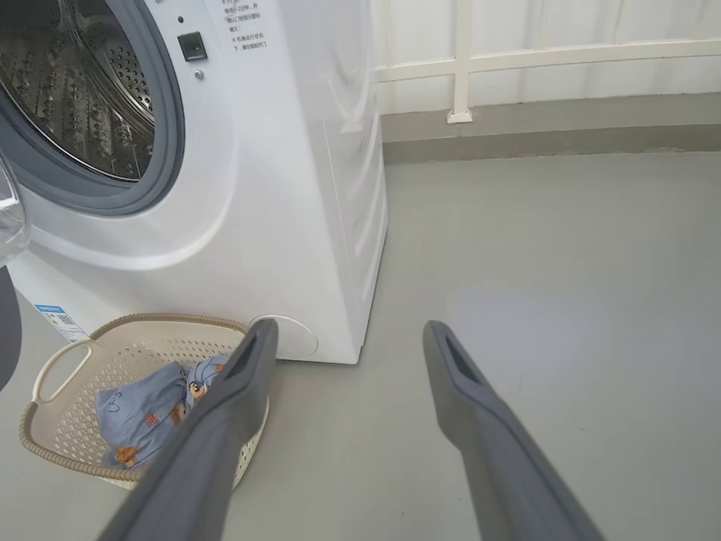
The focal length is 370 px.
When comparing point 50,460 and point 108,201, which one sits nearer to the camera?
point 50,460

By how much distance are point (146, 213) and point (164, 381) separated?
23.8 cm

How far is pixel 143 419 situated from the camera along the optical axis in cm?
47.0

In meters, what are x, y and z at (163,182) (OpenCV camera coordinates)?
(-0.221, -0.099, 0.403)

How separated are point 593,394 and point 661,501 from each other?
13.4cm

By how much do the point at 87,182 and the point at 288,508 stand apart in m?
0.480

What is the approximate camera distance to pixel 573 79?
43.37 inches

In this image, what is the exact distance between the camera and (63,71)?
1.748 ft

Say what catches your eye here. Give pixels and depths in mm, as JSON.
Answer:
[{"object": "low curb", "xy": [571, 128], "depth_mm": 983}, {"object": "basket", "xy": [84, 421], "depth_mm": 482}, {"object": "white railing", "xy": [533, 57], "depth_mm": 985}]

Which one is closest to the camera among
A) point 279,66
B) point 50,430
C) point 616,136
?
point 279,66

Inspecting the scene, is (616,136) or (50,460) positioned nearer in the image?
(50,460)

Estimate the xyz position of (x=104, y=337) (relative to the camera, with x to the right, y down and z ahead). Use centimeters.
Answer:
(-37.3, 9.8, 51.7)

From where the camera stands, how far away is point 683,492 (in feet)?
1.315

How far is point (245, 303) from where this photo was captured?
49.9 cm

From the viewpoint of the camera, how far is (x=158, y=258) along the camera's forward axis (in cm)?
48.3

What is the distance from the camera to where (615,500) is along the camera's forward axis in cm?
40.5

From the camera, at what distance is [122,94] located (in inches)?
22.65

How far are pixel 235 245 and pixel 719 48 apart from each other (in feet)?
4.042
